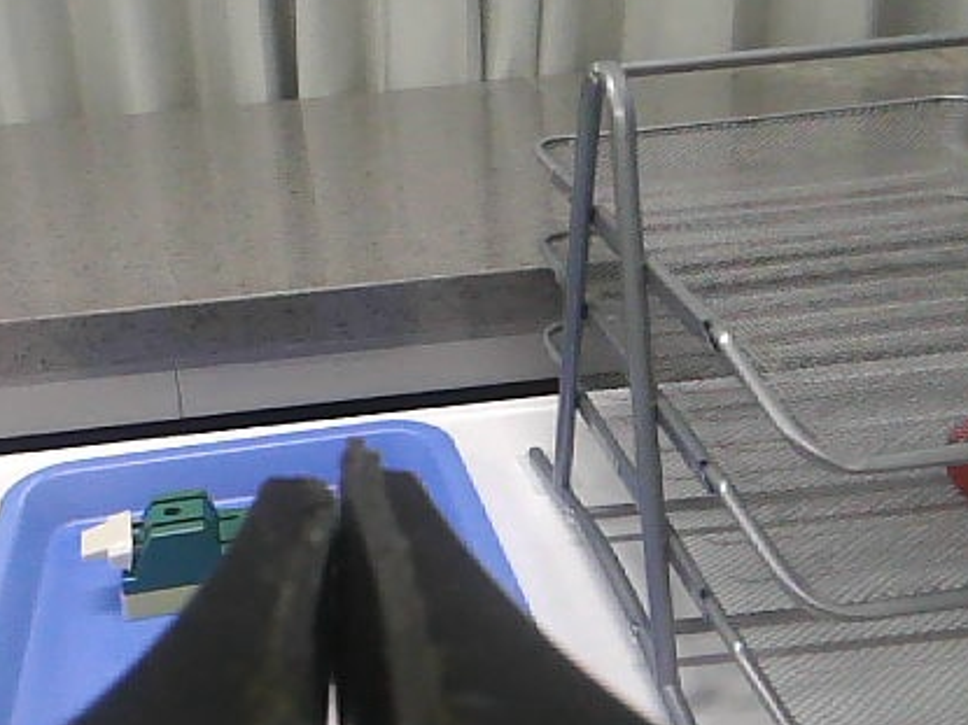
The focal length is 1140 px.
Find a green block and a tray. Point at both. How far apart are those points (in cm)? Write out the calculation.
Green block: pixel (185, 542), depth ~ 57.2 cm
Tray: pixel (26, 595), depth ~ 59.4 cm
Difference in the image plane ~ 9.0 cm
Depth difference = 59.4 - 57.2 = 2.2 cm
Distance = sqrt(difference in the image plane**2 + depth difference**2) = sqrt(9.0**2 + 2.2**2) = 9.3 cm
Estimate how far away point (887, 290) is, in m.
0.53
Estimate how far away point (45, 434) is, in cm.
76.5
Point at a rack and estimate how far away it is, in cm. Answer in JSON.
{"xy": [794, 220], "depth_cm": 61.4}
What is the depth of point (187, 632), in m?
0.09
